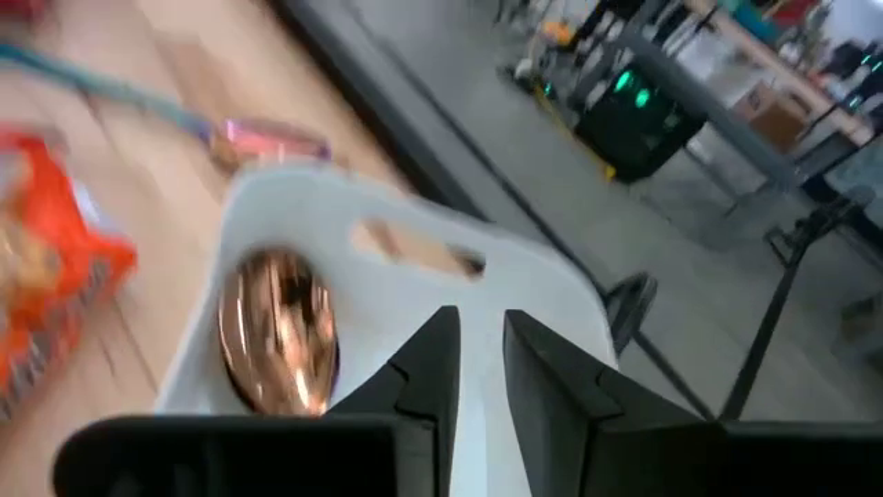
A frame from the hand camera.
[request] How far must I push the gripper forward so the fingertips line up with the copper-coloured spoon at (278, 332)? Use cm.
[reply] approx. 3.7 cm
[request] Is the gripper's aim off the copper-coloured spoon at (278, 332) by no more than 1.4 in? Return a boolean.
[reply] false
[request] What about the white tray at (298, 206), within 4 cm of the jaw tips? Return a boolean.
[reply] false
